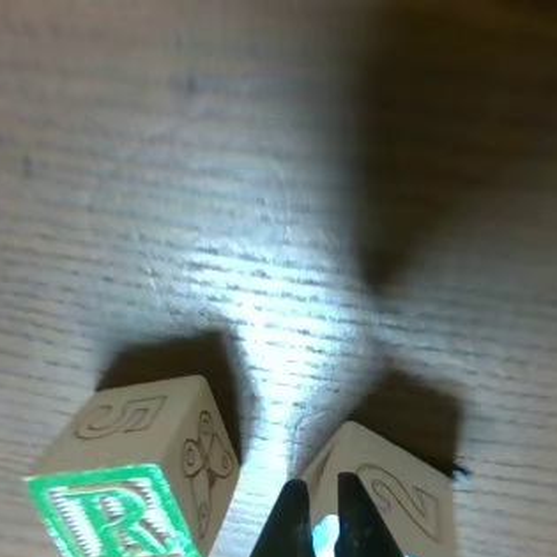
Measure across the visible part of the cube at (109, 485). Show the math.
Physical span ≈ 4.4 cm
Opposite edges: (33, 498), (237, 464)
Span in the image = sqrt((237 - 33)^2 + (498 - 464)^2) = 207 px
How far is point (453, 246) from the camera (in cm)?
11.0
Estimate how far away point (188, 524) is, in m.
0.111
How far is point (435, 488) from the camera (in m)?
0.126
